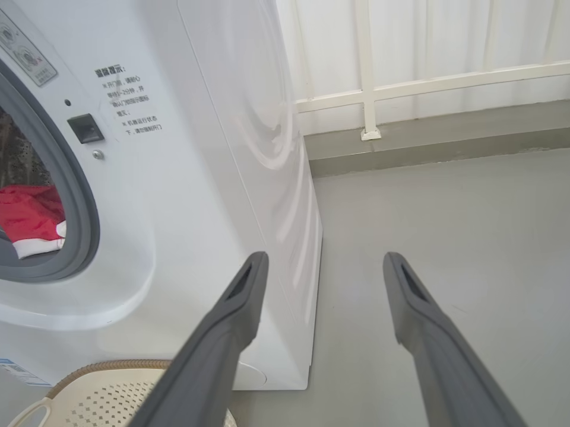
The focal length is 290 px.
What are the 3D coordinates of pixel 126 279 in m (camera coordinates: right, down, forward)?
(-0.191, 0.080, 0.371)

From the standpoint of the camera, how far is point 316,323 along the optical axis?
58.2 cm

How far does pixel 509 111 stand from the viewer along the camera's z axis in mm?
962

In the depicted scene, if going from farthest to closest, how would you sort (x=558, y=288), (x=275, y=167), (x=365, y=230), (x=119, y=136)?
1. (x=365, y=230)
2. (x=558, y=288)
3. (x=275, y=167)
4. (x=119, y=136)

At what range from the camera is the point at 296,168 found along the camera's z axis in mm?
539

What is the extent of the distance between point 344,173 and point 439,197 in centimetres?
34.3

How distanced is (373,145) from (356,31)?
36.9 cm

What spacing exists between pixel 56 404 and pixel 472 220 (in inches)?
35.12

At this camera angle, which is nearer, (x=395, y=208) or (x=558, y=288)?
(x=558, y=288)

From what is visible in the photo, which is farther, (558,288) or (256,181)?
(558,288)

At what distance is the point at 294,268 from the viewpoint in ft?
1.50

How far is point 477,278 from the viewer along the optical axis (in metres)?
0.56

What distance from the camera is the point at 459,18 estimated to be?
84.1 centimetres

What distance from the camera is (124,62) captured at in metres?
0.20

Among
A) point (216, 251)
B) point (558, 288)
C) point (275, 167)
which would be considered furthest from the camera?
point (558, 288)

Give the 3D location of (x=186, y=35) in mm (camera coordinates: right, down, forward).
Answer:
(-73, -133, 222)

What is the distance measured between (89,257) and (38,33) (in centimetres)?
23.9

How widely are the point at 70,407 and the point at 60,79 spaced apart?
1.614 feet

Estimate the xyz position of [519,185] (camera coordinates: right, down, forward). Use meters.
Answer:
(0.656, -0.077, 0.737)

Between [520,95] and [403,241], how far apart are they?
81.7 centimetres

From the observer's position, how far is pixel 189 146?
9.02 inches

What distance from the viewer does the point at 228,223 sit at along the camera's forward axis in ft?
0.90

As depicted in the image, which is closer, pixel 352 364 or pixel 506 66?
pixel 352 364
